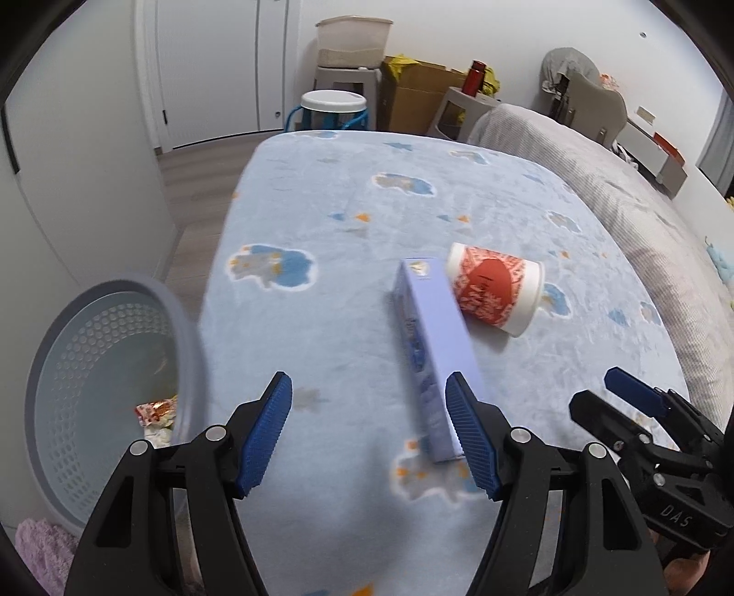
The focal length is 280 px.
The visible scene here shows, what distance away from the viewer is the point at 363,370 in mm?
208

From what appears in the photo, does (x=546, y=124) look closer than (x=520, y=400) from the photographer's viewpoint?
No

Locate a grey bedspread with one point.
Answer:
(620,193)

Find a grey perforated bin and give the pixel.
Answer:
(101, 404)

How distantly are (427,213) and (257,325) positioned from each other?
0.781ft

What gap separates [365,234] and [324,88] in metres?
1.236

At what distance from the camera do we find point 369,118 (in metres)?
1.148

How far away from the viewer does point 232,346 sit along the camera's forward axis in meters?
0.203

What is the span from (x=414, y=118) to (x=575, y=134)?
0.808m

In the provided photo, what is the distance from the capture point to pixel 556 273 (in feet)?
1.004

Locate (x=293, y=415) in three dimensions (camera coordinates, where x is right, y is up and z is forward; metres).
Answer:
(-0.052, -0.071, 0.182)

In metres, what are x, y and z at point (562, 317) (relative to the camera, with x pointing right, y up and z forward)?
(0.221, -0.004, 0.266)

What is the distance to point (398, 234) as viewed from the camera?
298 mm

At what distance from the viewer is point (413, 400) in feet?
0.653

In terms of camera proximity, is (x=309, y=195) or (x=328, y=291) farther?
(x=309, y=195)

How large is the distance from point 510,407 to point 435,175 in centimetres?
35.1

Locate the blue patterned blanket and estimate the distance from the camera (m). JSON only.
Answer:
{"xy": [349, 220], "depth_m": 0.301}

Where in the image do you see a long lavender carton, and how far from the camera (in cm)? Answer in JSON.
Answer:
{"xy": [436, 362], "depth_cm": 17.2}

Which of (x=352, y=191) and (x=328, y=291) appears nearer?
(x=328, y=291)

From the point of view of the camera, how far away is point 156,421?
31.2 cm

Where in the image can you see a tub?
(351, 46)

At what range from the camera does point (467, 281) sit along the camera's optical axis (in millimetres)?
210
